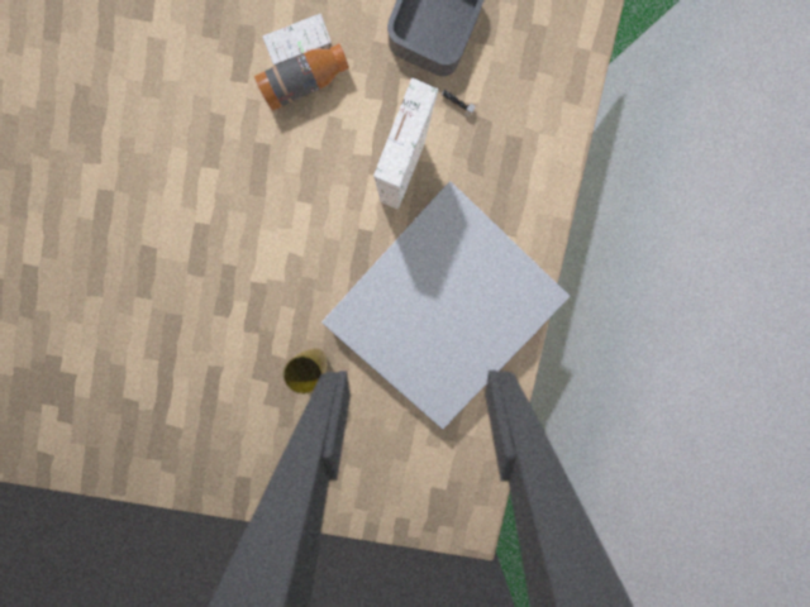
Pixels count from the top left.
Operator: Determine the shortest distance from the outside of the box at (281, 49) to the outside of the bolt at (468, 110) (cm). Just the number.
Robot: 15.9
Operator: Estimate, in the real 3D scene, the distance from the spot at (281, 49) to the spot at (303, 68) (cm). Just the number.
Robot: 6.0
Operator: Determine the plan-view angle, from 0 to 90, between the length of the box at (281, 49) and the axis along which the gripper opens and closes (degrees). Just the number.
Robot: 20
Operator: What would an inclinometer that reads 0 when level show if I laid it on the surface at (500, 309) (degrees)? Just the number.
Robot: 0
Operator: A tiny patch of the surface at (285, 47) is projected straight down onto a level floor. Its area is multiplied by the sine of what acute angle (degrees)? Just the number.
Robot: 90
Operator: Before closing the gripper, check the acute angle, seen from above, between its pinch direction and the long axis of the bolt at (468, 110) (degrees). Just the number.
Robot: 32
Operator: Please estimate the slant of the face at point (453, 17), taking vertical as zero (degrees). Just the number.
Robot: 90
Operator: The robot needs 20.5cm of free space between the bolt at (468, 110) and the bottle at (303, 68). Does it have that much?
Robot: No.
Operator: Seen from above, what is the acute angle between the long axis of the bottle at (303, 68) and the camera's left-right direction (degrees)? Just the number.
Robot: 24
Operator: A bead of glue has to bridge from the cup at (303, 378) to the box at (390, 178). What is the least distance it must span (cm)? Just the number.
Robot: 22.1
